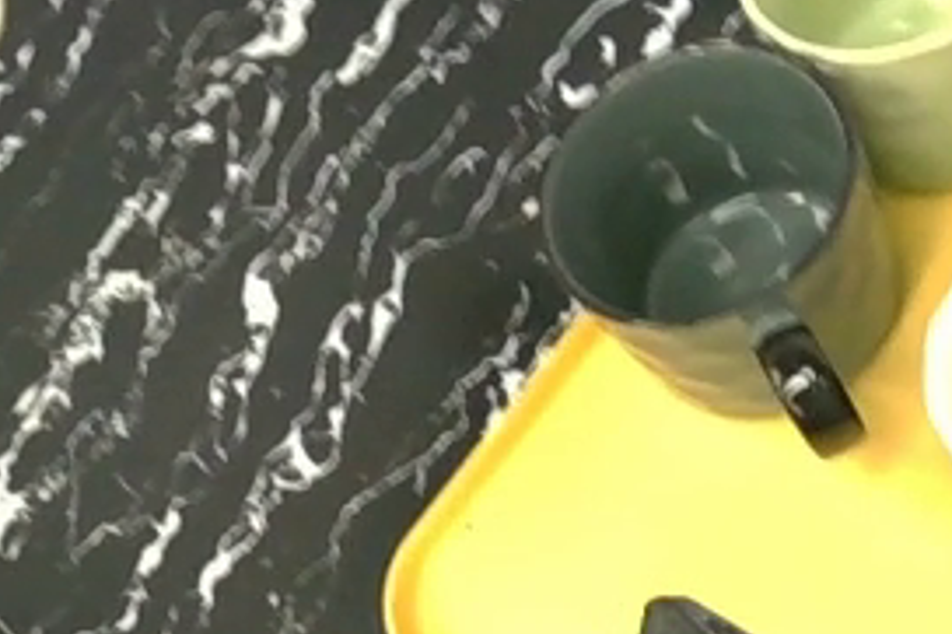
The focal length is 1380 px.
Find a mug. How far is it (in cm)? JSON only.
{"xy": [712, 208], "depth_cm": 44.5}
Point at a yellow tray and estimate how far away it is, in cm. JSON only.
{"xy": [610, 495], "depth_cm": 45.6}
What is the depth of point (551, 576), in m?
0.457
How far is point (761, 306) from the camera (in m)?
0.358
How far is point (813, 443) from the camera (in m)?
0.360
